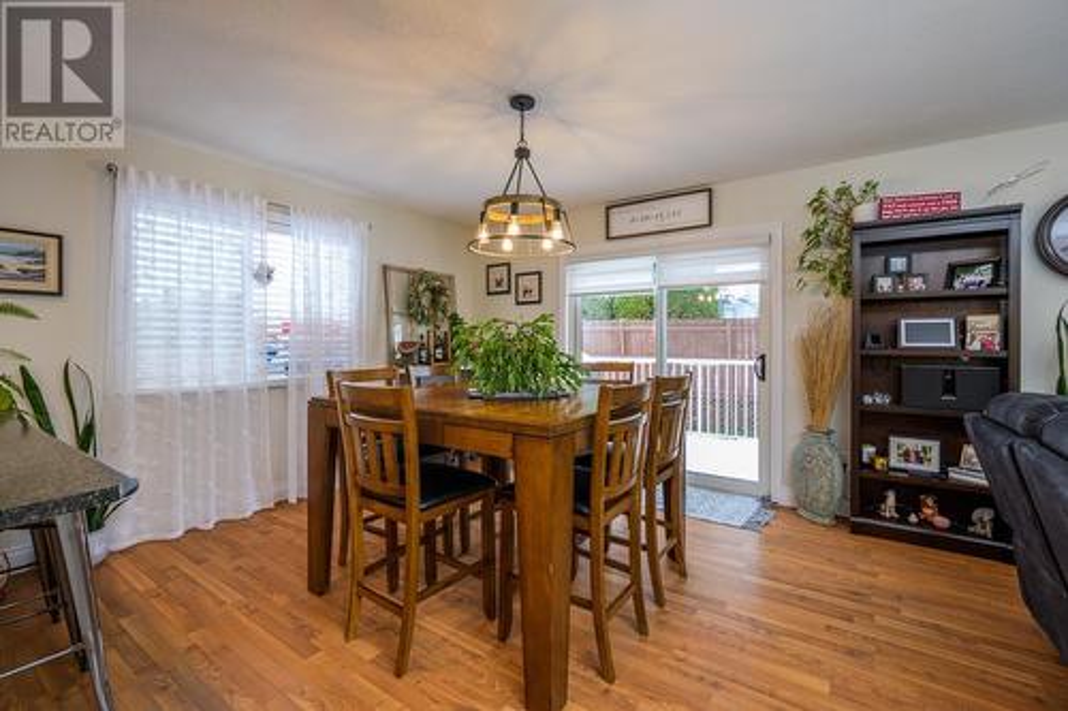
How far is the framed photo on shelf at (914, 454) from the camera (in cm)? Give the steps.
Opposite edges: (887, 452), (940, 457)
Real size ≈ 31.7 cm
Size in pixels = √((940 − 887)² + (457 − 452)²) = 53 px
Focal length ≈ 480 px
Distance from the camera = focal length × real size / size in pixels = 480 × 31.7 / 53 = 287.1 cm
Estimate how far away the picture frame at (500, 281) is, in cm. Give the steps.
Opposite edges: (498, 262), (498, 295)
Real size ≈ 32.1 cm
Size in pixels = 295 − 262 = 33 px
Distance from the camera = focal length × real size / size in pixels = 480 × 32.1 / 33 = 466.9 cm
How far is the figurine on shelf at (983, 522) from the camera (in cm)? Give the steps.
Opposite edges: (983, 506), (983, 537)
Real size ≈ 16.8 cm
Size in pixels = 537 − 506 = 31 px
Distance from the camera = focal length × real size / size in pixels = 480 × 16.8 / 31 = 260.1 cm
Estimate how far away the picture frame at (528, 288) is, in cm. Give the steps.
Opposite edges: (528, 271), (528, 305)
Real size ≈ 32.3 cm
Size in pixels = 305 − 271 = 34 px
Distance from the camera = focal length × real size / size in pixels = 480 × 32.3 / 34 = 456.0 cm
